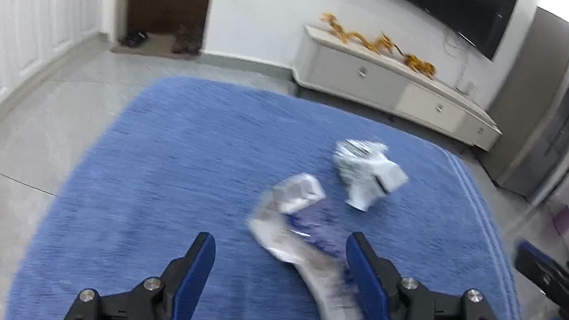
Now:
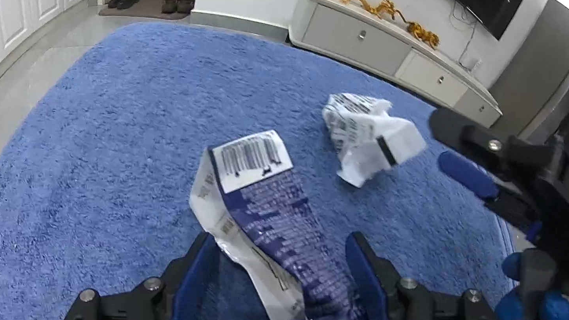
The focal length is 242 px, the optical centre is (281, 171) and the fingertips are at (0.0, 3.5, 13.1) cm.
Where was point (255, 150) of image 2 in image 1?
[297, 186]
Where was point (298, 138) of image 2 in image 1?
[318, 177]
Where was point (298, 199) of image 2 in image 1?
[330, 217]
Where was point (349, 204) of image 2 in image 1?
[356, 223]
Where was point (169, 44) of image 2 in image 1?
[207, 99]
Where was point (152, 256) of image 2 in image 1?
[222, 262]
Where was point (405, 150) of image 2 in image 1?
[393, 183]
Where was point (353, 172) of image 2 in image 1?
[358, 200]
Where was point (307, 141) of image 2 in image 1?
[324, 179]
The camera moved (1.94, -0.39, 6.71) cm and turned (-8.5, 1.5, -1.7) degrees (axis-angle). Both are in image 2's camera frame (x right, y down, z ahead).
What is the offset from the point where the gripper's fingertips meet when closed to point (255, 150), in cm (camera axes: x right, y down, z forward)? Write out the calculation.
Same point in image 1: (297, 186)
Lens distortion: small
With the camera's turn undone = (297, 186) rotated by (8.5, -1.5, 1.7) degrees = (291, 150)
Parallax in x = 291 - 255 = 36 px
Pixels from centre = 291 - 281 = 10 px
Depth = (focal length · move right - pixels from centre · move ahead) / parallax = (242 · 1.94 - 10 · 6.71) / 36 = (469.48 - 67.1) / 36 = 402.38 / 36 = 11.2 cm
Right of the camera = (x - centre x) · depth / focal length = (255 - 281) · 11.2 / 242 = -1.2 cm
Down from the camera = (y - centre y) · depth / focal length = (150 - 171) · 11.2 / 242 = -1.0 cm
From the fingertips = (right, down, depth) - fingertips = (-1.2, -1.0, 11.2) - (0.0, 3.5, 13.1) = (-1.2, -4.5, -1.9) cm
Would the fingertips close on that exact spot? no
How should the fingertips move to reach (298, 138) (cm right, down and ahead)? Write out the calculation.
Same point in image 1: (318, 177)
Lens distortion: small
With the camera's turn undone = (318, 177) rotated by (8.5, -1.5, 1.7) degrees = (312, 142)
Parallax in x = 312 - 298 = 14 px
Pixels from centre = 312 - 281 = 31 px
Depth = (focal length · move right - pixels from centre · move ahead) / parallax = (242 · 1.94 - 31 · 6.71) / 14 = (469.48 - 208.01) / 14 = 261.47 / 14 = 18.7 cm
Right of the camera = (x - centre x) · depth / focal length = (298 - 281) · 18.7 / 242 = 1.3 cm
Down from the camera = (y - centre y) · depth / focal length = (138 - 171) · 18.7 / 242 = -2.6 cm
From the fingertips = (right, down, depth) - fingertips = (1.3, -2.6, 18.7) - (0.0, 3.5, 13.1) = (1.3, -6.1, 5.6) cm
Would the fingertips close on that exact spot? no
